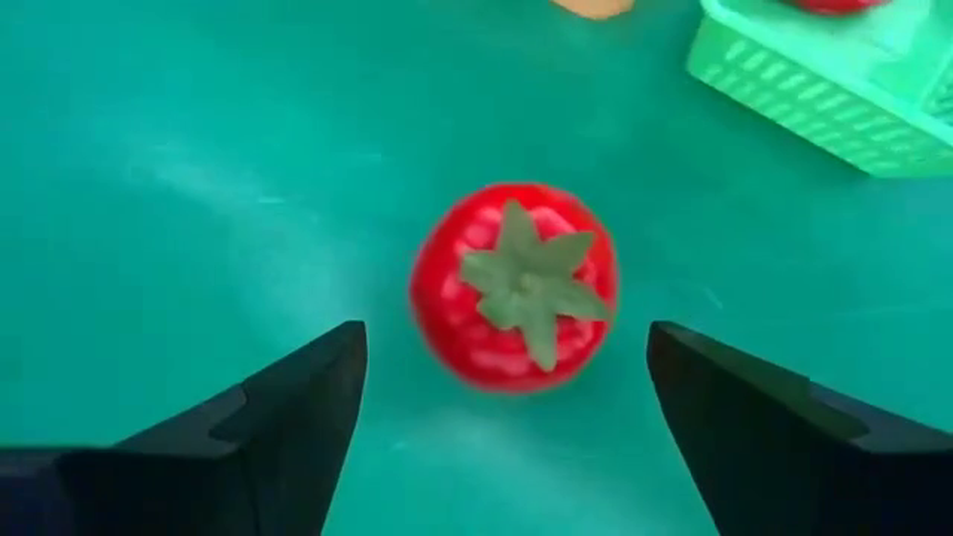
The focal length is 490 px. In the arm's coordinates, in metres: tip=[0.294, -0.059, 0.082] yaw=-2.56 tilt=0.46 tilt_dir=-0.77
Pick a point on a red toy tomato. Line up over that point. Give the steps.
Red toy tomato: pixel (514, 280)
Going straight down, the gripper lands at: (521, 339)
Error right in the picture ≈ -0.002 m
Error up in the picture ≈ 0.017 m
Picture right, in the arm's axes = (cos(yaw), sin(yaw)) = (cos(-2.56), sin(-2.56)) = (-0.836, -0.549)
Picture up, in the arm's axes = (-sin(yaw), cos(yaw)) = (0.549, -0.836)
Move = error right × picture right + error up × picture up = -0.002 × (-0.836, -0.549) + 0.017 × (0.549, -0.836) = (0.011, -0.013) m
New position = tip + move = (0.294, -0.059) + (0.011, -0.013) = (0.305, -0.072) m
Distance to move = √(0.011² + (-0.013)²) = 0.017 m
Lined up before the move (within 0.02 m)? 0.017 < 0.02, so yes
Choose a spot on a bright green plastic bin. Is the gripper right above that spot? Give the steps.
Bright green plastic bin: pixel (845, 76)
Going straight down, the gripper lands at: (521, 339)
Error right in the picture ≈ 0.096 m
Error up in the picture ≈ 0.078 m
Picture right, in the arm's axes = (cos(yaw), sin(yaw)) = (cos(-2.56), sin(-2.56)) = (-0.836, -0.549)
Picture up, in the arm's axes = (-sin(yaw), cos(yaw)) = (0.549, -0.836)
Move = error right × picture right + error up × picture up = 0.096 × (-0.836, -0.549) + 0.078 × (0.549, -0.836) = (-0.037, -0.118) m
New position = tip + move = (0.294, -0.059) + (-0.037, -0.118) = (0.257, -0.177) m
Distance to move = √((-0.037)² + (-0.118)²) = 0.124 m
Lined up (within 0.02 m)? 0.124 ≥ 0.02, so no
